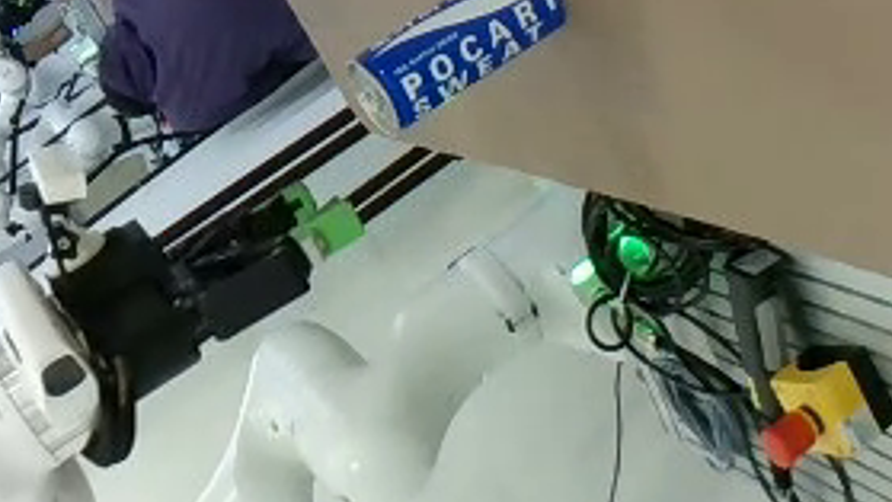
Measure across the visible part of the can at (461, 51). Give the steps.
True size: about 5.1 cm
Endpoints: (434, 10), (482, 82)
Size in pixels = sqrt((482 - 434)^2 + (82 - 10)^2) = 87 px
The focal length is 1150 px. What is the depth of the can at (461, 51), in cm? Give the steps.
Depth = focal length * true size / size in pixels = 1150 * 5.1 / 87 = 67.4 cm
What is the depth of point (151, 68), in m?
2.390
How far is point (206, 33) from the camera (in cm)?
227.7
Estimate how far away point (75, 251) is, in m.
0.653
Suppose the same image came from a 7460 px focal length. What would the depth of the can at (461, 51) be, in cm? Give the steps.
Depth = focal length * true size / size in pixels = 7460 * 5.1 / 87 = 437.3 cm
